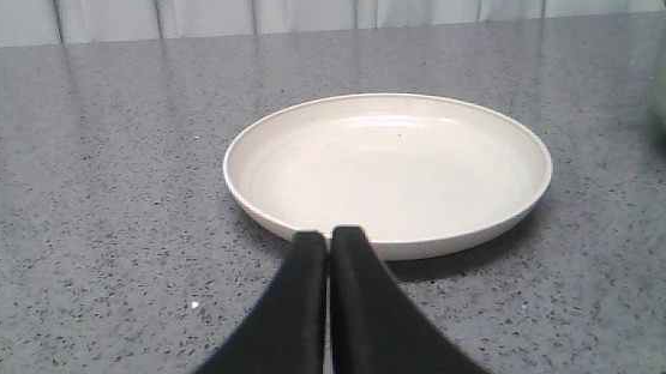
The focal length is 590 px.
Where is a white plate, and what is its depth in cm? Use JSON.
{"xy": [388, 168], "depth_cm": 39.6}
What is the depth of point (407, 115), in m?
0.45
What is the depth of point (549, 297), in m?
0.28
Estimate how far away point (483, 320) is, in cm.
27.0
